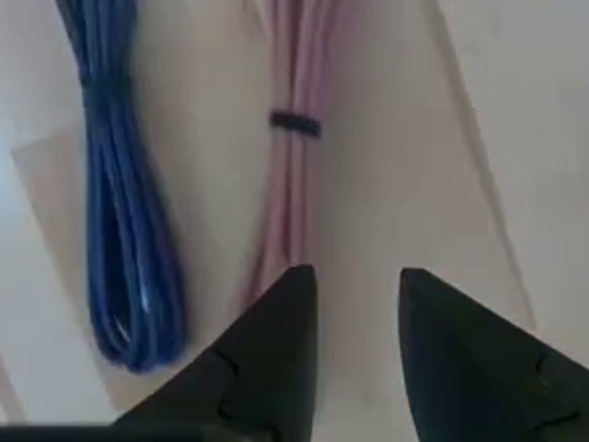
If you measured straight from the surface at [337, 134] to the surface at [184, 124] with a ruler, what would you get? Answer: 4.2 centimetres or so.
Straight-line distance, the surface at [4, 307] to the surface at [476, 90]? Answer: Roughly 16.0 centimetres.
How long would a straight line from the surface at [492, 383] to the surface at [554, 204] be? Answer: That's roughly 9.7 centimetres.
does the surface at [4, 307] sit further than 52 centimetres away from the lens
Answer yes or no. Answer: No
